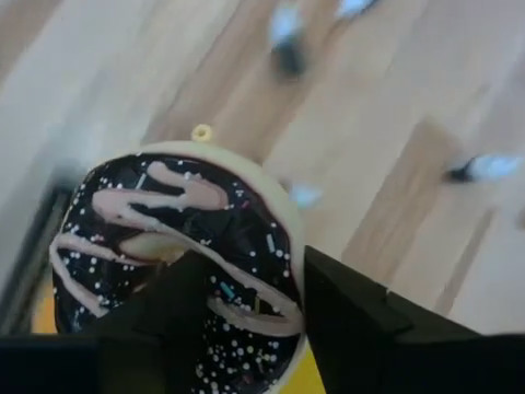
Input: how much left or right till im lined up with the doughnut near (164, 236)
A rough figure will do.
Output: From here, 0.03 metres left.
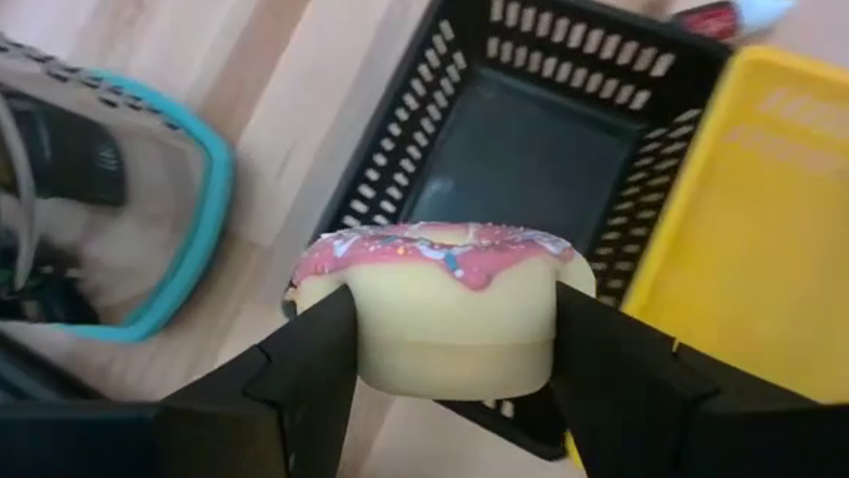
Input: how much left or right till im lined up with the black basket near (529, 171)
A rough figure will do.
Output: From here, 0.05 metres right.
